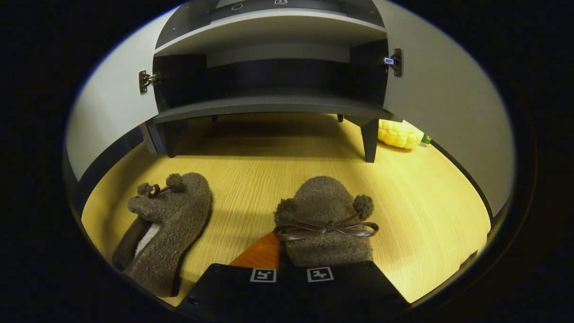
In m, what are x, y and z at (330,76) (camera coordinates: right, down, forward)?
(0.141, -0.316, 0.401)

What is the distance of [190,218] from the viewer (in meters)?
0.13

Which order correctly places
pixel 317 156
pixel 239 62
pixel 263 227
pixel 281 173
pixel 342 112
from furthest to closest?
pixel 239 62 > pixel 317 156 > pixel 281 173 > pixel 342 112 > pixel 263 227

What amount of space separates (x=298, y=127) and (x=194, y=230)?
0.38 metres

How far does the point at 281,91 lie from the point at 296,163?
0.614ft

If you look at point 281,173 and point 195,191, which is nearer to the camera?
point 195,191

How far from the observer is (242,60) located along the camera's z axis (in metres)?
0.38

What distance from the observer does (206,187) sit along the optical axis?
185 mm

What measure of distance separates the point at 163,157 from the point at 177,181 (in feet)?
0.93

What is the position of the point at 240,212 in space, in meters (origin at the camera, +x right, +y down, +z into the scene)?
(-0.064, 0.079, 0.190)

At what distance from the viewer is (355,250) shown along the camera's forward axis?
0.08 metres

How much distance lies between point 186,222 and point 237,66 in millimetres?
521

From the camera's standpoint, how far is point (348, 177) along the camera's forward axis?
249 millimetres

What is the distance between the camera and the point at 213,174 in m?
0.26

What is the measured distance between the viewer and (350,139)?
0.37 metres

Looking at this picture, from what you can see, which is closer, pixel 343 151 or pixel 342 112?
pixel 342 112

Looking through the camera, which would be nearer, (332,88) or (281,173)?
(281,173)

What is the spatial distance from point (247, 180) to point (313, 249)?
0.18 m

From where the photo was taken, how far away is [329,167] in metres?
0.27

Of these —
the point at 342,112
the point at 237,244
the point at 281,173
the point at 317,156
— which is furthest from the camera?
the point at 317,156

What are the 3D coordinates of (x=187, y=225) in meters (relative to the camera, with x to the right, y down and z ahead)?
(-0.111, 0.080, 0.124)

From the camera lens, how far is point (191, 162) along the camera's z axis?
0.29 meters

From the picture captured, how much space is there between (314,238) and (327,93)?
0.32m
